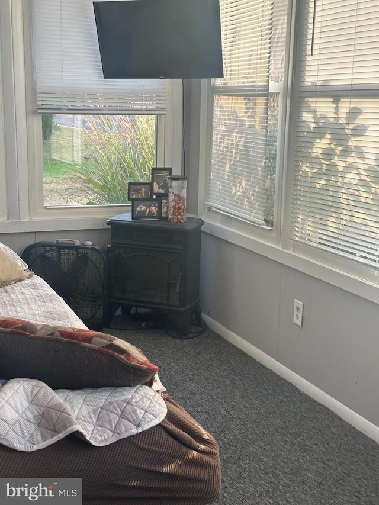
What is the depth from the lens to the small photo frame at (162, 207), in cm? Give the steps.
Opposite edges: (162, 195), (162, 219)
Real size parallel to the image plane ≈ 15.0 cm
Size in the image = 219 - 195 = 24 px
Focal length ≈ 600 px
Depth = focal length × real size / size in the image = 600 × 15.0 / 24 = 375.0 cm
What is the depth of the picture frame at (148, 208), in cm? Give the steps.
Opposite edges: (131, 208), (161, 208)
Real size parallel to the image plane ≈ 18.3 cm
Size in the image = 161 - 131 = 30 px
Depth = focal length × real size / size in the image = 600 × 18.3 / 30 = 366.0 cm
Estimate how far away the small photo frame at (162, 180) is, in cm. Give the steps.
Opposite edges: (161, 167), (161, 195)
Real size parallel to the image plane ≈ 18.0 cm
Size in the image = 195 - 167 = 28 px
Depth = focal length × real size / size in the image = 600 × 18.0 / 28 = 385.7 cm
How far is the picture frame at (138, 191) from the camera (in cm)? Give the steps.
Opposite edges: (127, 191), (151, 191)
Real size parallel to the image plane ≈ 15.1 cm
Size in the image = 151 - 127 = 24 px
Depth = focal length × real size / size in the image = 600 × 15.1 / 24 = 377.5 cm
